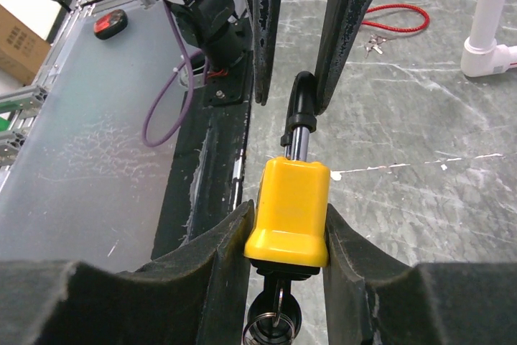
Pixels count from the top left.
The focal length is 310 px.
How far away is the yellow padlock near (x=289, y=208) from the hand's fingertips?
That's about 48 millimeters.
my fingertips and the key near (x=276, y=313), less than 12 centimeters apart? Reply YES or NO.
YES
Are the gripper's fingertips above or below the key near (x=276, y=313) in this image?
The gripper's fingertips appear above the key near (x=276, y=313) in the image.
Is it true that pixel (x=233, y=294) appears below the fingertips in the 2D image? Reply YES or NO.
YES.
